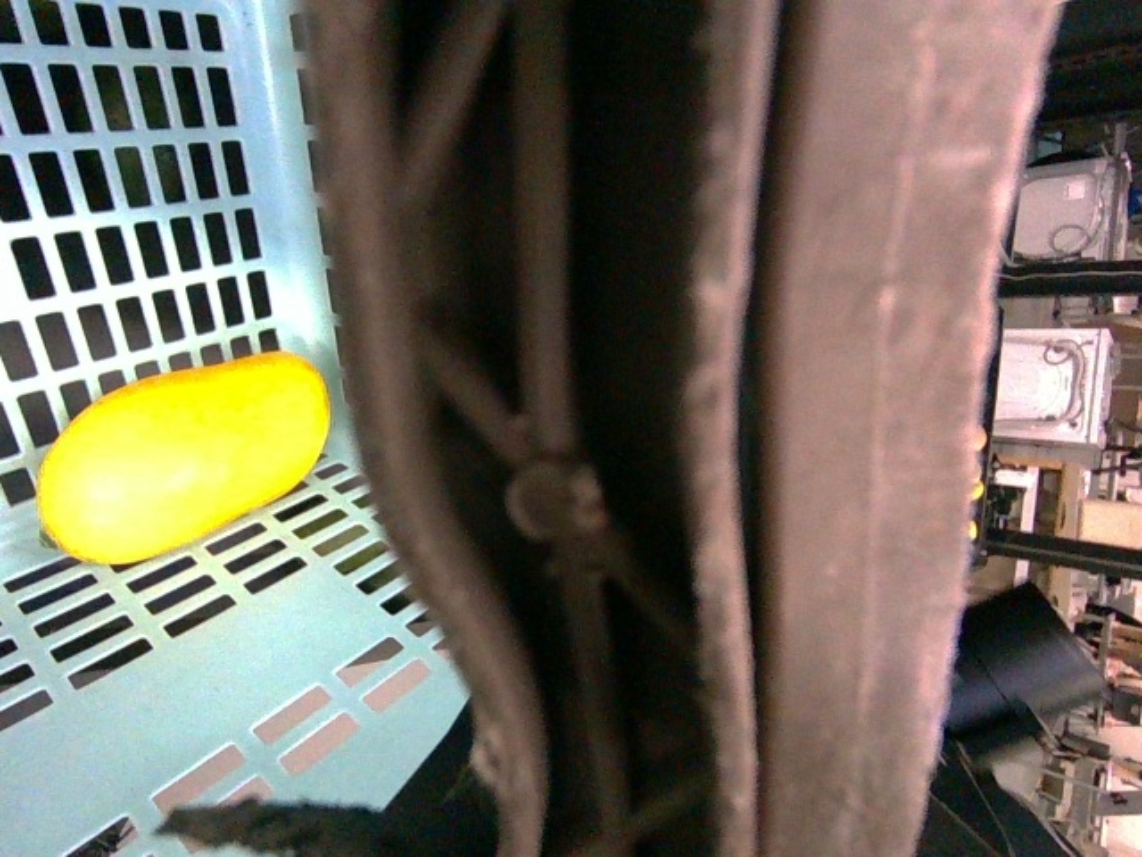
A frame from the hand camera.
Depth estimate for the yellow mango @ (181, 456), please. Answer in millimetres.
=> About 258 millimetres
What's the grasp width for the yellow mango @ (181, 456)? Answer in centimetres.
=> About 6.4 centimetres
